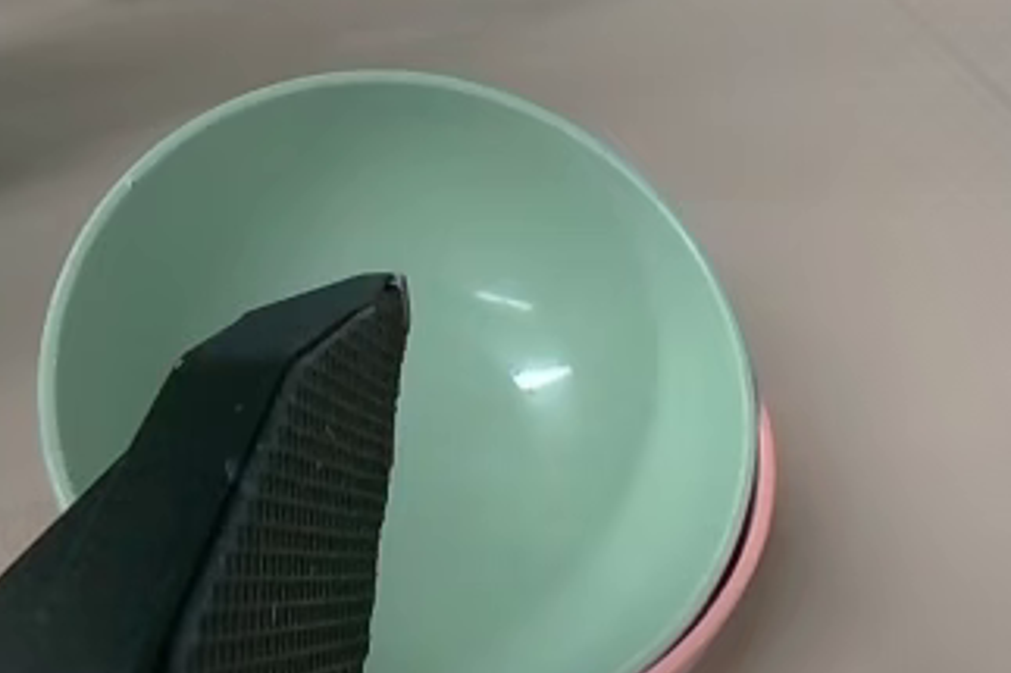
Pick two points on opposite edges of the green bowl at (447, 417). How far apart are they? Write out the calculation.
Physical size ≈ 13.2 cm
Opposite edges: (139, 166), (694, 619)
Size in the image = sqrt((694 - 139)^2 + (619 - 166)^2) = 716 px
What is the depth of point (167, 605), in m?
0.06
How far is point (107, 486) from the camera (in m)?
0.07
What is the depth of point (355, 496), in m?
0.09
